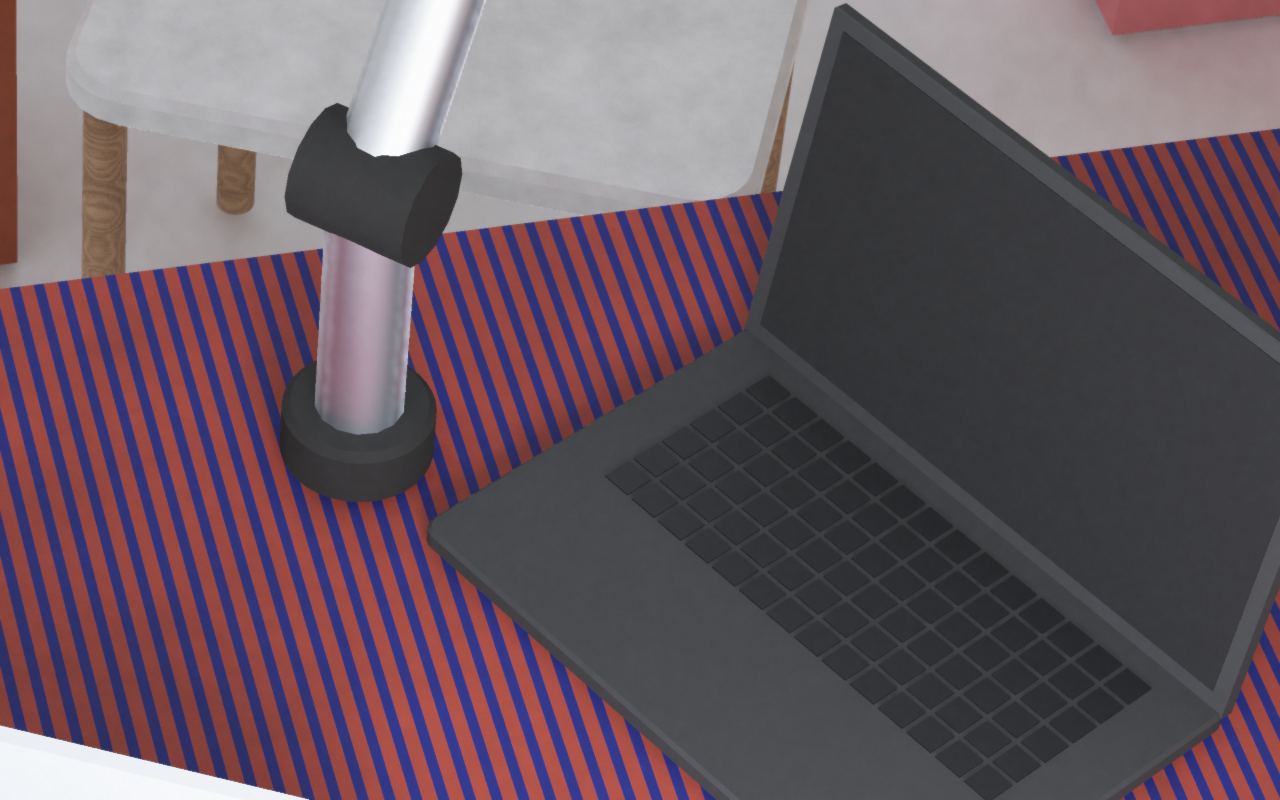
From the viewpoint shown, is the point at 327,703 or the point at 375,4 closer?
the point at 327,703

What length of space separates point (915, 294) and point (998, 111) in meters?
1.43

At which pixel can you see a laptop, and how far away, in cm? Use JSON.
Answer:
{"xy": [917, 484], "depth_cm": 245.2}

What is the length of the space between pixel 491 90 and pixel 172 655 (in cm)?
83.4

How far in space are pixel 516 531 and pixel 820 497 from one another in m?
0.15

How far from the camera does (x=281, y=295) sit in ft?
8.28

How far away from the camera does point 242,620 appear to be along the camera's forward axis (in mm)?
2369

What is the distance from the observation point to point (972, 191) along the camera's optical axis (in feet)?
7.77

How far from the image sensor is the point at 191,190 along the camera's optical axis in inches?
145.37

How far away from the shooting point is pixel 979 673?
2.37m

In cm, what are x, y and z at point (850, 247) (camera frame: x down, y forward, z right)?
(-7.4, 244.1, 10.3)

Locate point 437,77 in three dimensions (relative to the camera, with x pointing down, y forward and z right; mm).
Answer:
(-148, 2291, -93)

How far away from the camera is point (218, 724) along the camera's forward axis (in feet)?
7.62

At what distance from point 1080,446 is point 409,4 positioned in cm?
38.4

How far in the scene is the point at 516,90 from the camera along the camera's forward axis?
10.219 ft

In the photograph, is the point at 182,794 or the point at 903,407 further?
the point at 903,407

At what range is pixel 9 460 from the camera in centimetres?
242.8

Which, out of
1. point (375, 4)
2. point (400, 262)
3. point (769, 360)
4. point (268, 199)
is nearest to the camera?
point (400, 262)
